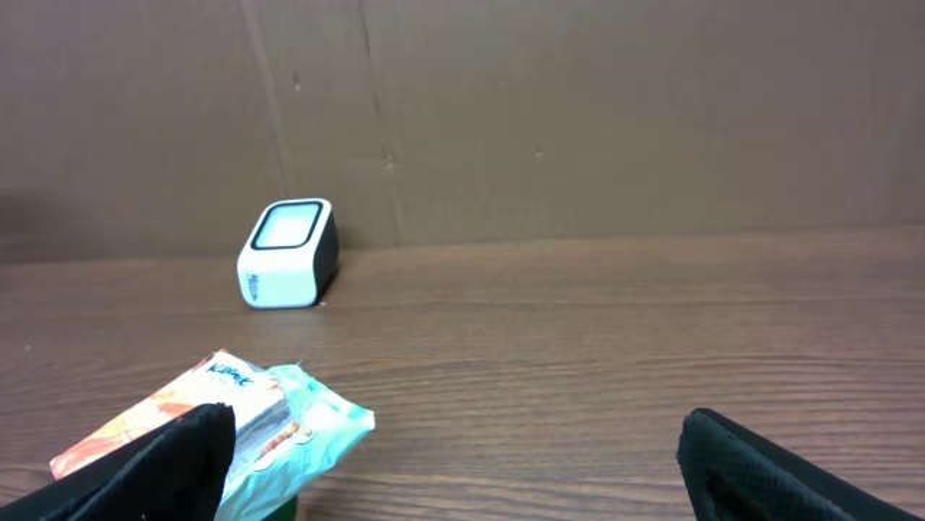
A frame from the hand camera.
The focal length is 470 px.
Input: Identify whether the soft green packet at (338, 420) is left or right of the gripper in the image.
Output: Left, that's it.
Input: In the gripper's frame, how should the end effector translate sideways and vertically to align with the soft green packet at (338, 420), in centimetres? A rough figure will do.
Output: The gripper should go 5 cm left and 8 cm down.
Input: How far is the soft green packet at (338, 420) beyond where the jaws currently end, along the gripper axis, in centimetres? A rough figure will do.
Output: Approx. 9 cm.
